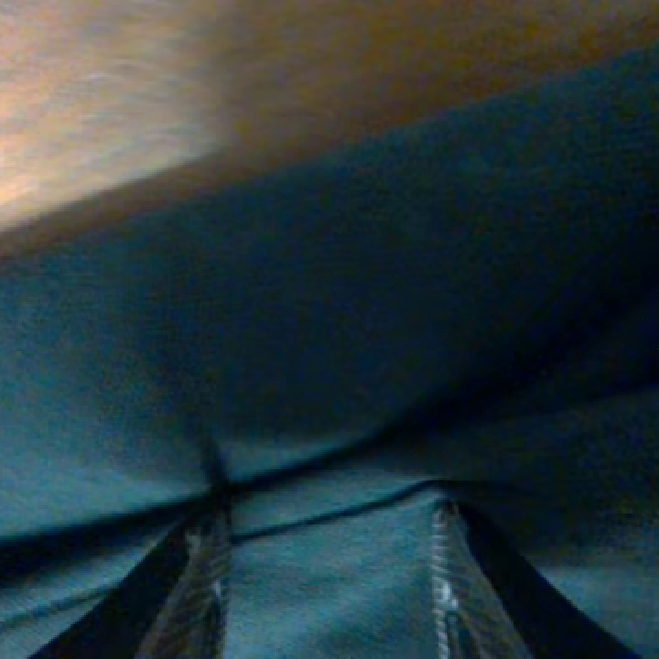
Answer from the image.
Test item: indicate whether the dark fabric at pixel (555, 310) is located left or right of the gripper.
right
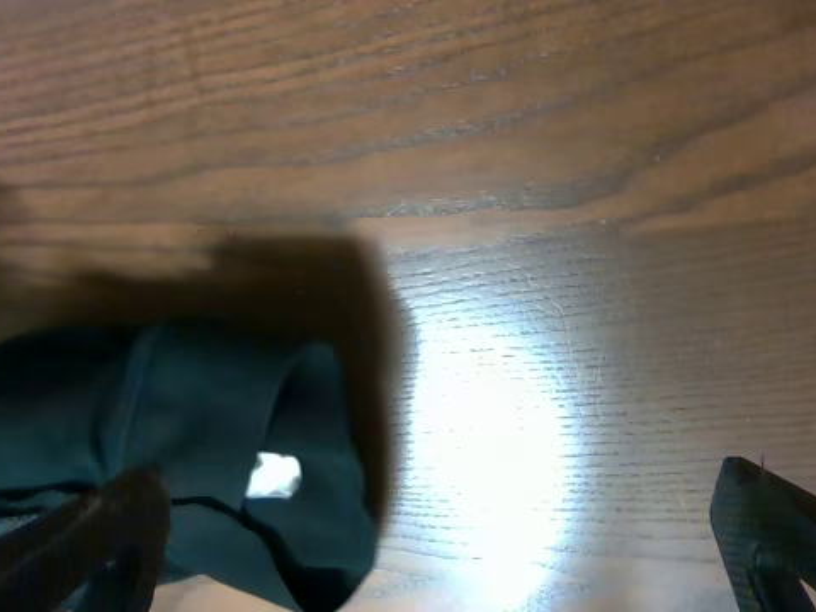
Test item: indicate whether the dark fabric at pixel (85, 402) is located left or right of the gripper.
left
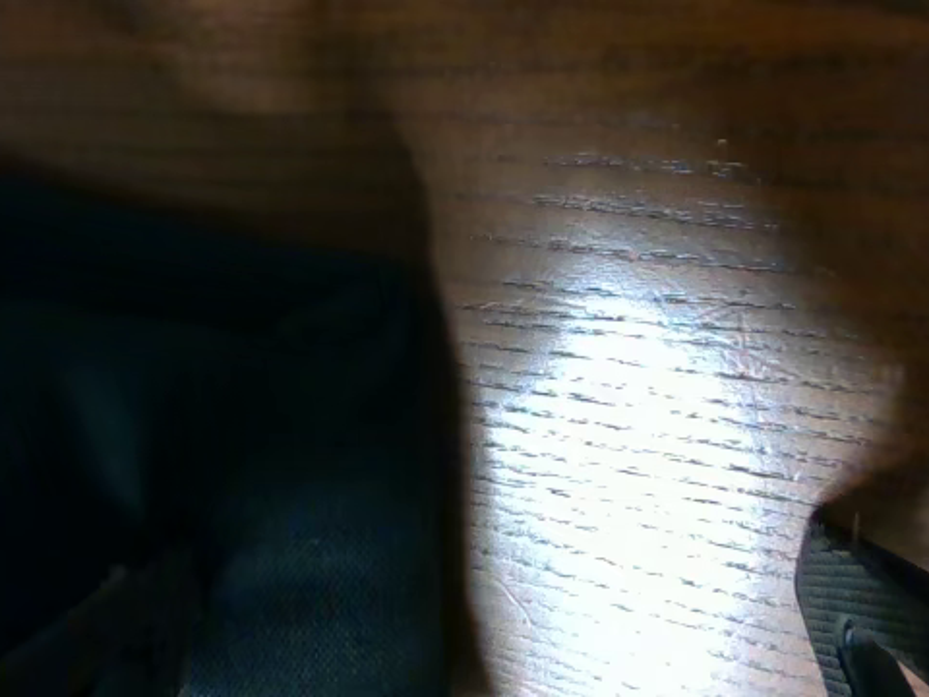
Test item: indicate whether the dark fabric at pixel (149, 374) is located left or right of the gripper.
left
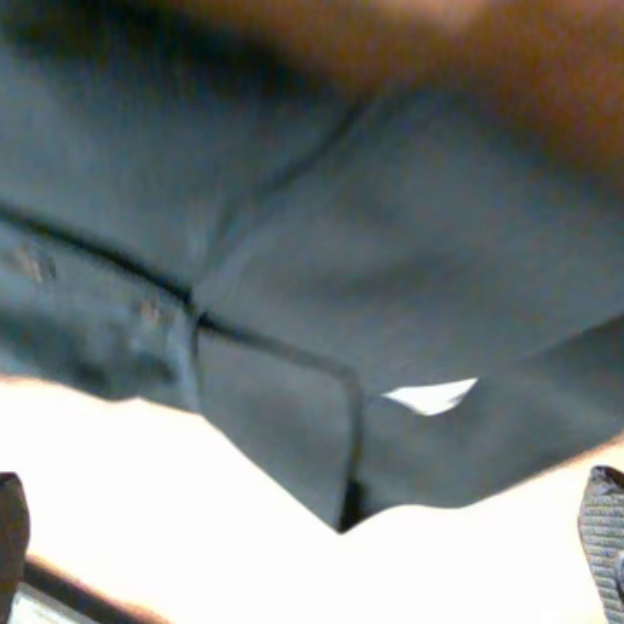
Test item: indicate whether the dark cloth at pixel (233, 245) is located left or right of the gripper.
left
